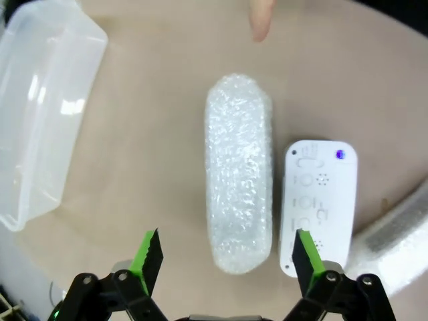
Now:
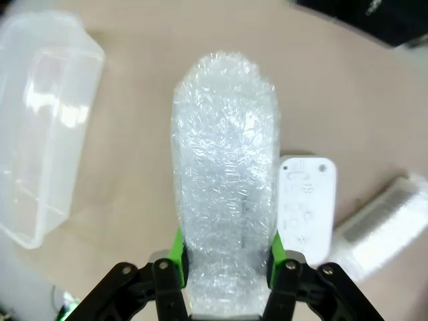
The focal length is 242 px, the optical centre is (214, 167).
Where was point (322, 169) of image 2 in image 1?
[339, 155]
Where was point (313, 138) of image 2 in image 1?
[331, 123]
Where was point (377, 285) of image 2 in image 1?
[402, 307]
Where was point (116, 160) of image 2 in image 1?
[110, 146]
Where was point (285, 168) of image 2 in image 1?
[293, 152]
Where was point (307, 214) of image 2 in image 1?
[322, 212]
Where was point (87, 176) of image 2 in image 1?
[81, 162]
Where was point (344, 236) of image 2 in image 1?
[367, 244]
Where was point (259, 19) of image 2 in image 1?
out of view
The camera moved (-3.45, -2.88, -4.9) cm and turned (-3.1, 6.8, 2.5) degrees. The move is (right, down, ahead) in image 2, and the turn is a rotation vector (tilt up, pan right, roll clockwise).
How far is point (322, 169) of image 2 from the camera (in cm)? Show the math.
Same point in image 1: (339, 155)
Lens distortion: too large to triangulate
Estimated depth ≈ 26.1 cm
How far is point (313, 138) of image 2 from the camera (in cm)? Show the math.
Same point in image 1: (331, 123)
Lens distortion: too large to triangulate
Estimated depth ≈ 30.2 cm
